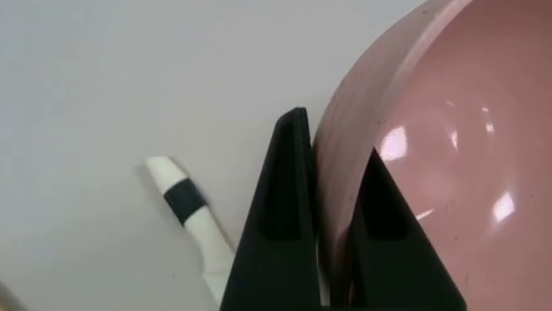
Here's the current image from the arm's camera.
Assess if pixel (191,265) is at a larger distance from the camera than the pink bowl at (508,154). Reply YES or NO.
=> YES.
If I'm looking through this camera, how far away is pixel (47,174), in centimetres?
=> I'd estimate 30.7 cm.
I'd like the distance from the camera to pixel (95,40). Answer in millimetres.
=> Approximately 370 mm.
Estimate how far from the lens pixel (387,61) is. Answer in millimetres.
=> Pixel (387,61) sits about 87 mm away.
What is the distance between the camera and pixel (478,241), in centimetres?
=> About 16.5 cm from the camera.
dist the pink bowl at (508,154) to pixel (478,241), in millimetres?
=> My estimate is 40 mm.
